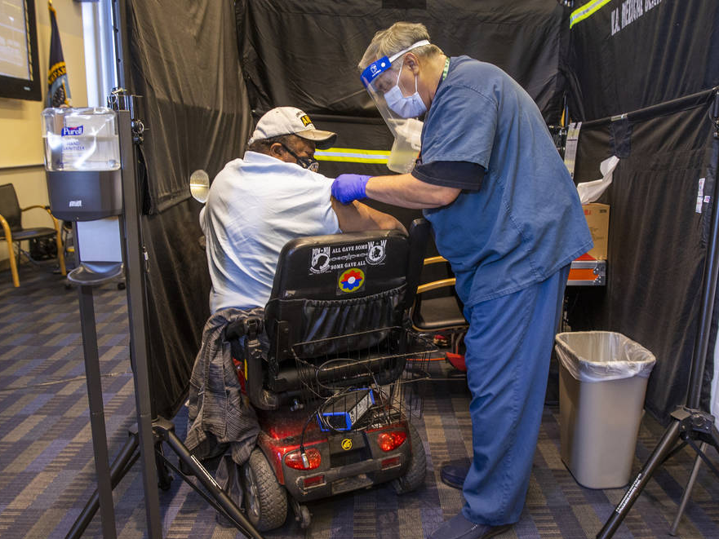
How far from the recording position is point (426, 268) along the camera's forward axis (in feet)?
9.45

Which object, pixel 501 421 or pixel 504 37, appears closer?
pixel 501 421

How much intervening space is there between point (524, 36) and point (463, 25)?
306 mm

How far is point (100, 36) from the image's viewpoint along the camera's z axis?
1376mm

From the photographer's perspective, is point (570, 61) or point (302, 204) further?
point (570, 61)

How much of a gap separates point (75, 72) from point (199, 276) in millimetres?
4436

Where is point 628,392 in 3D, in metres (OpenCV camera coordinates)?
(0.87, 0.40, 1.78)

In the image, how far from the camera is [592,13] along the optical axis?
8.09ft

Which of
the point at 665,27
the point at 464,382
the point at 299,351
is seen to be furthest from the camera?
the point at 464,382

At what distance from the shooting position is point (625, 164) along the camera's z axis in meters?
2.16

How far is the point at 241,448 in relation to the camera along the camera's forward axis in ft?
5.62

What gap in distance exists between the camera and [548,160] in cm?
153

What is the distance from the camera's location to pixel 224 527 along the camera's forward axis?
1.72 m

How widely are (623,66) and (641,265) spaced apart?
0.80m

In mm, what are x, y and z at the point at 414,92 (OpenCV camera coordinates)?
(154, -494, 1569)

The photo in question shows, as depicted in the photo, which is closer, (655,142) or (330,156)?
(655,142)

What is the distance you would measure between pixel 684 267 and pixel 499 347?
0.70 meters

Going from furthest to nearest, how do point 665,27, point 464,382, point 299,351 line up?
point 464,382 > point 665,27 > point 299,351

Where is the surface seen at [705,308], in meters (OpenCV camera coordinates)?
(0.94, 0.11, 1.49)

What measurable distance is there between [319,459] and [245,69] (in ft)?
6.58

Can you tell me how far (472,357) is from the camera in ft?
5.37

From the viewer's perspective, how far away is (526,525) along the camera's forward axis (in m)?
1.70

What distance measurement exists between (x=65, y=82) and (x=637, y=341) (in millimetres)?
5308
